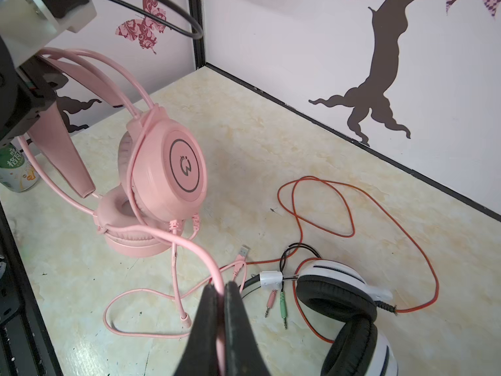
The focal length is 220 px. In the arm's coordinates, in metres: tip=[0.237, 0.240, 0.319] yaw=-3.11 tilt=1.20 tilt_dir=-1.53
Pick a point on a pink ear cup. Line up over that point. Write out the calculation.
Pink ear cup: at (169, 169)
Going straight down, the gripper lands at: (223, 357)
Offset right in the picture ≈ -0.045 m
Offset up in the picture ≈ 0.109 m
Picture right, in the arm's axes = (cos(yaw), sin(yaw)) = (cos(-3.11), sin(-3.11)) = (-1.000, -0.032)
Picture up, in the arm's axes = (-sin(yaw), cos(yaw)) = (0.032, -1.000)
Move = offset right × picture right + offset up × picture up = -0.045 × (-1.000, -0.032) + 0.109 × (0.032, -1.000) = (0.048, -0.108) m
Target = tip + move = (0.237, 0.240) + (0.048, -0.108) = (0.285, 0.132) m
Length of the move = √(0.048² + (-0.108)²) = 0.118 m
Already lined up (within 0.02 m)? 0.118 ≥ 0.02, so no
